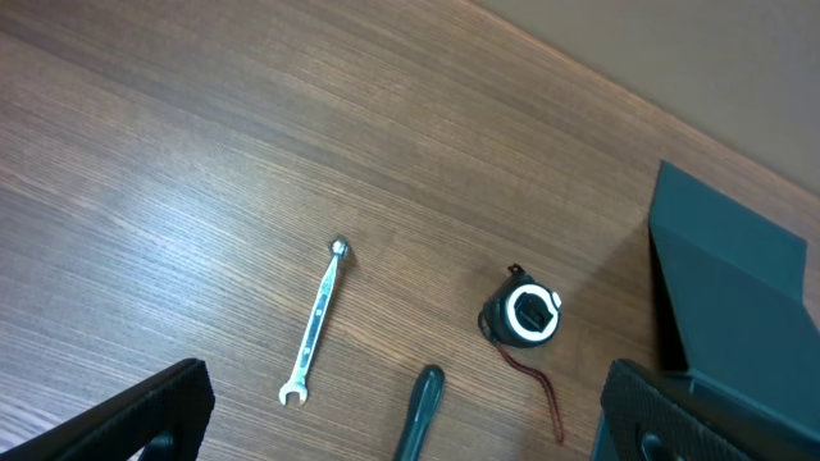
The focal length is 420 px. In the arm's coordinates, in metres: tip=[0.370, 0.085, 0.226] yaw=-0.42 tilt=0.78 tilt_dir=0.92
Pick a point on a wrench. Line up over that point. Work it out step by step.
Wrench: at (340, 249)
Going straight down, the gripper lands at: (337, 364)
Offset right in the picture ~ -0.004 m
Offset up in the picture ~ 0.089 m
Picture right, in the arm's axes = (cos(yaw), sin(yaw)) = (cos(-0.42), sin(-0.42)) = (0.913, -0.408)
Picture up, in the arm's axes = (-sin(yaw), cos(yaw)) = (0.408, 0.913)
Move = offset right * picture right + offset up * picture up = -0.004 * (0.913, -0.408) + 0.089 * (0.408, 0.913) = (0.033, 0.083) m
Goal = tip + move = (0.370, 0.085) + (0.033, 0.083) = (0.403, 0.168) m
Distance to move = sqrt(0.033**2 + 0.083**2) = 0.089 m
Lined up to begin with (within 0.02 m)? 0.089 >= 0.02, so no
